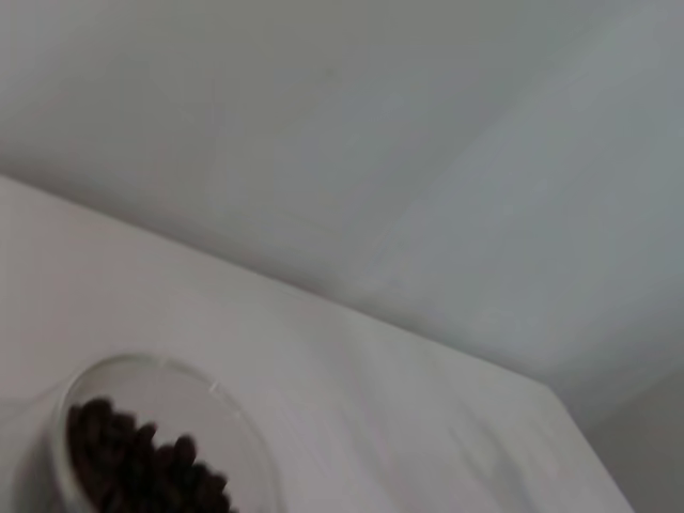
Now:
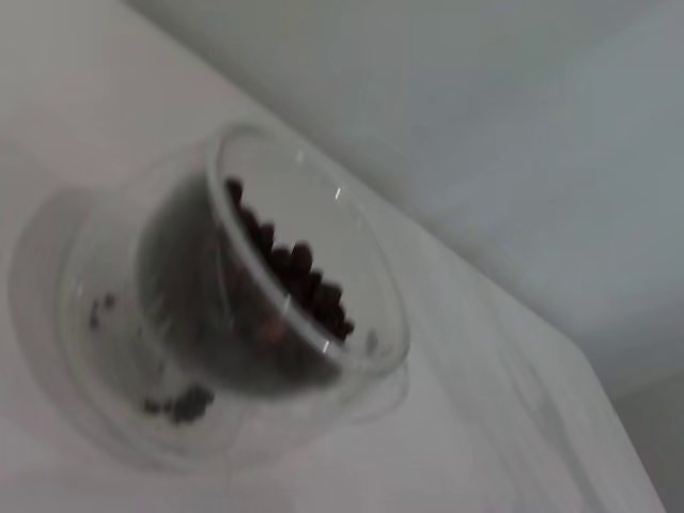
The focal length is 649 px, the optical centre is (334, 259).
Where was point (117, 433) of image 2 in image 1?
out of view
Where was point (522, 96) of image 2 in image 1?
[427, 188]
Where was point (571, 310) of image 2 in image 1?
[529, 355]
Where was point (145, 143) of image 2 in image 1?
[46, 333]
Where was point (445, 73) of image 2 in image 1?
[348, 182]
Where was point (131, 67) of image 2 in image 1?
[31, 254]
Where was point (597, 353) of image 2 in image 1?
[566, 388]
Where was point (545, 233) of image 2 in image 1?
[484, 295]
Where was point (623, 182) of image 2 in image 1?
[546, 239]
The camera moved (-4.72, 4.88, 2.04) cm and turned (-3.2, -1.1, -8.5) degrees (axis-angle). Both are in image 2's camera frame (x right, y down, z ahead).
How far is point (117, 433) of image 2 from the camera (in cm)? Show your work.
Same point in image 1: out of view, so can't triangulate
Estimated depth: about 19.2 cm
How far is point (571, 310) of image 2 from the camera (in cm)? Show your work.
Same point in image 1: (529, 355)
Lens distortion: small
With the camera's turn undone = (529, 355) rotated by (3.2, 1.1, 8.5) degrees = (527, 347)
Disparity in x = 527 - 571 = -44 px
Pixels from centre = 527 - 334 = 193 px
Depth = (focal length * move right - pixels from centre * move ahead) / disparity = (649 * (-4.72) - 193 * 2.04) / (-44) = (-3063.28 - 393.72) / (-44) = -3457 / (-44) = 78.6 cm
